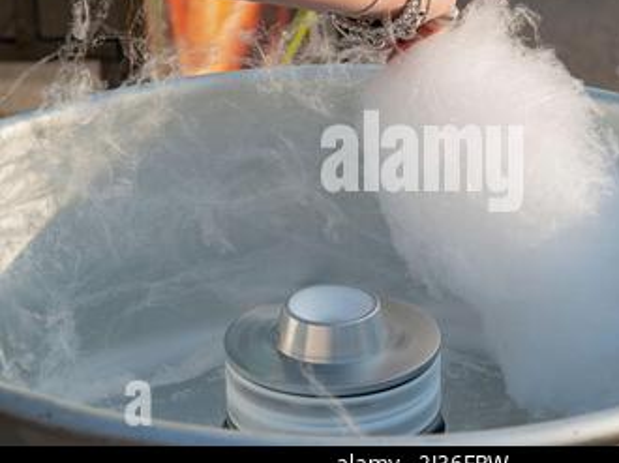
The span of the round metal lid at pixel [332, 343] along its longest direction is 0.15 m.
